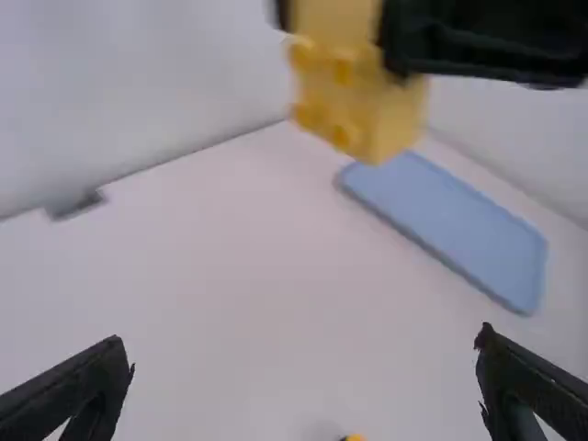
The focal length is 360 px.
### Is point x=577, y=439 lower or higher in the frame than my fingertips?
lower

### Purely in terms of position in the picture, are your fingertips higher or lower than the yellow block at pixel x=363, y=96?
lower

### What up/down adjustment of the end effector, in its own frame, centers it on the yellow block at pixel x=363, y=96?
up by 6.3 cm

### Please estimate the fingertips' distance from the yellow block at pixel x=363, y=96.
roughly 6.6 cm

